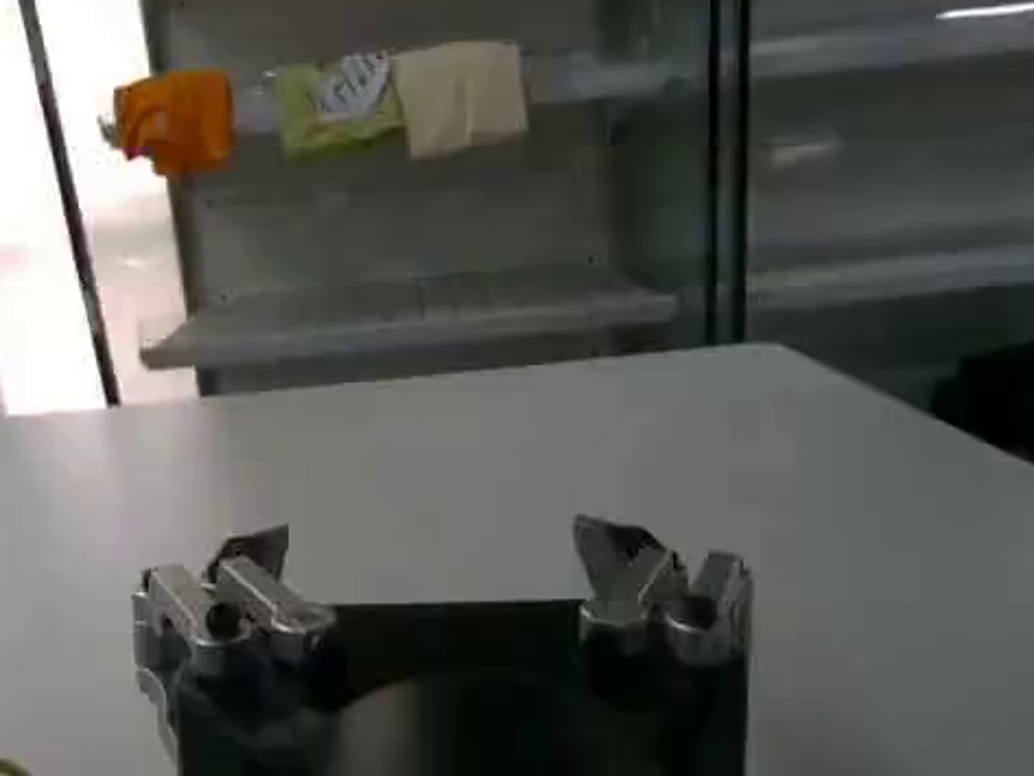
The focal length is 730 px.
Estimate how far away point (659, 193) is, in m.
1.25
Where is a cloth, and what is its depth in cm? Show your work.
Position in the image: (457, 79)
Endpoints: (404, 108), (522, 84)
Size in pixels = sqrt((522 - 404)^2 + (108 - 84)^2) = 120 px
True size ≈ 18.4 cm
Depth = focal length * true size / size in pixels = 730 * 18.4 / 120 = 111.9 cm
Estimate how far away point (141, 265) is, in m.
1.76
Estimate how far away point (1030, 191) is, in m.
1.48
